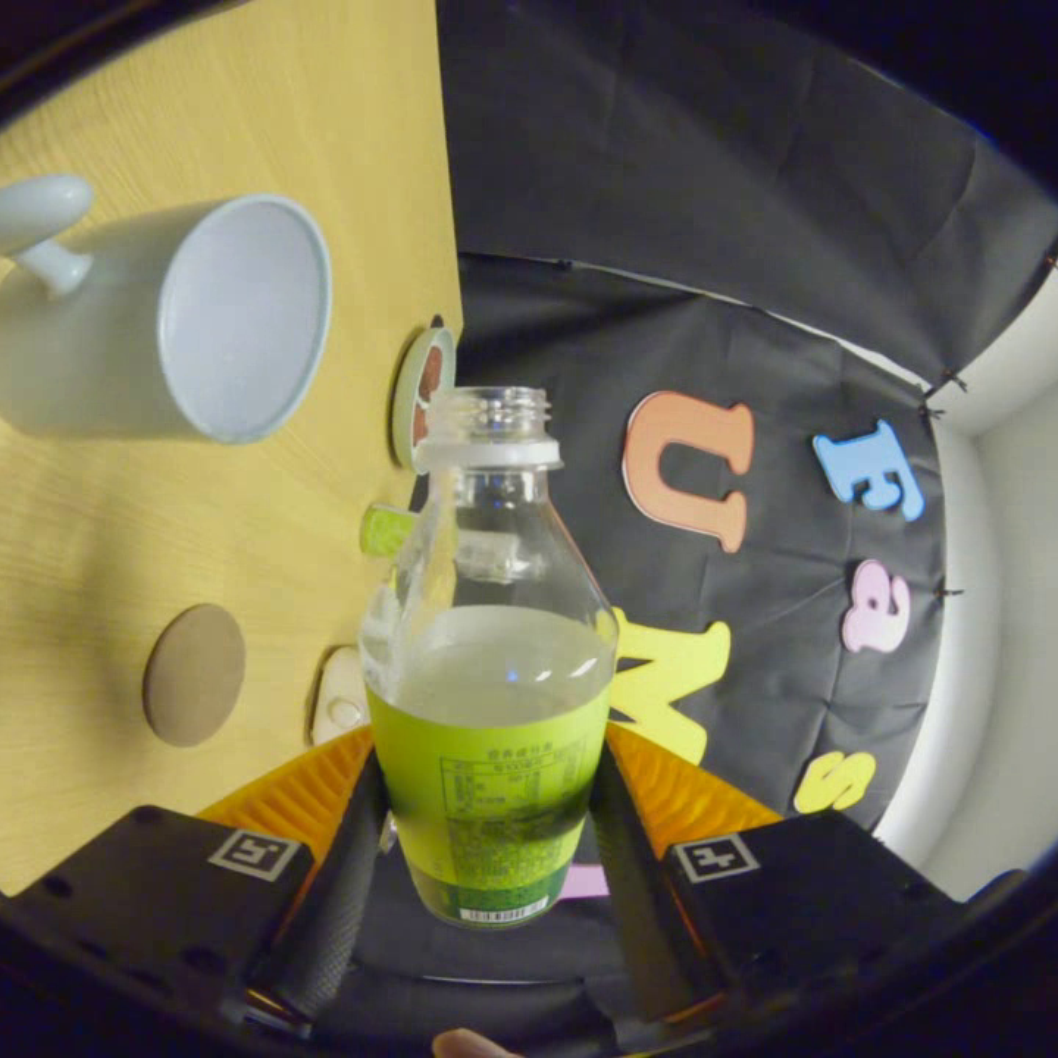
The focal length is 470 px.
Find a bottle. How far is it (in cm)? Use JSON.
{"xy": [485, 641], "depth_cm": 9.6}
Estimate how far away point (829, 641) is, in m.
0.774
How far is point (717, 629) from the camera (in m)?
0.769
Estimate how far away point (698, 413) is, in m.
0.817
